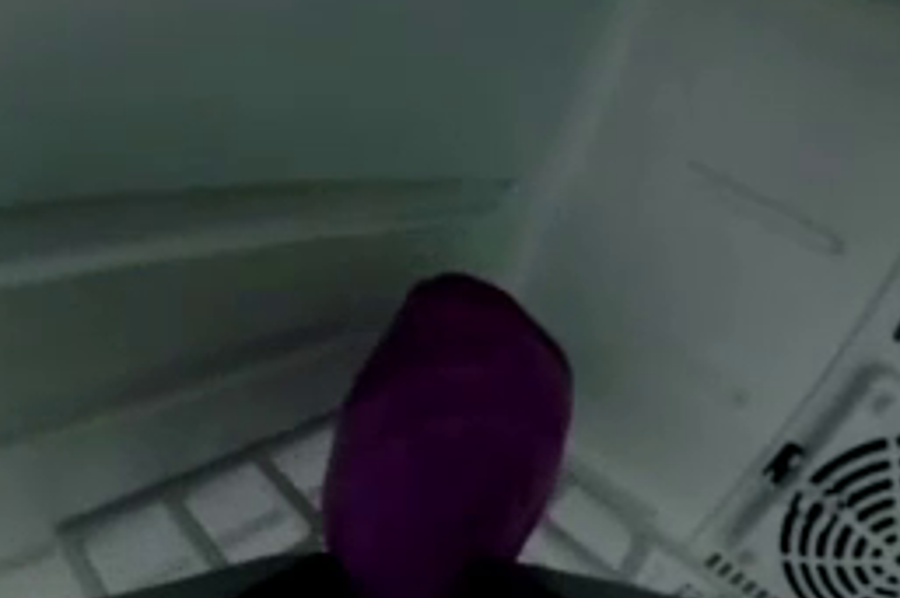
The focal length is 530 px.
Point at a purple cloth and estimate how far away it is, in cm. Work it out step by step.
Location: (450, 414)
Opposite edges: (356, 589), (532, 319)
Span in the image = sqrt((532 - 356)^2 + (589 - 319)^2) = 322 px
Real span: about 7.1 cm
Distance from the camera = focal length * real span / span in the image = 530 * 7.1 / 322 = 11.7 cm
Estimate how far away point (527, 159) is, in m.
0.168
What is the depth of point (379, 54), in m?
0.106
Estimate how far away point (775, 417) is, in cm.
15.2
